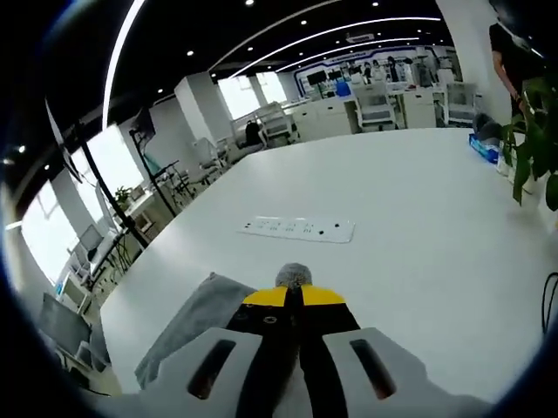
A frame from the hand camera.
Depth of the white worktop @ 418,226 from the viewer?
Maybe 263 millimetres.
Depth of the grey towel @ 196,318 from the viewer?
Maybe 265 millimetres.
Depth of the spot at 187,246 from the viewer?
Maybe 487 millimetres.
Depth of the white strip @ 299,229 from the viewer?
Maybe 381 millimetres.
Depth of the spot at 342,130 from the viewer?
Maybe 2340 millimetres.
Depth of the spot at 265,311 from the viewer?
Maybe 78 millimetres.
